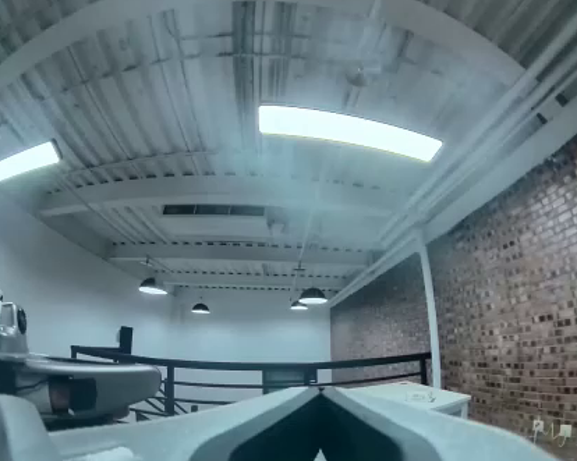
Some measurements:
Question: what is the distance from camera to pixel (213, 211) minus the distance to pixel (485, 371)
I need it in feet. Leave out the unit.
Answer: 5.2

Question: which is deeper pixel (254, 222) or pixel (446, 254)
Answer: pixel (254, 222)

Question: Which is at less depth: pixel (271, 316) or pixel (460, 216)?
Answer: pixel (460, 216)

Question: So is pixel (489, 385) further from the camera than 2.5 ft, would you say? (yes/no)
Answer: Yes.

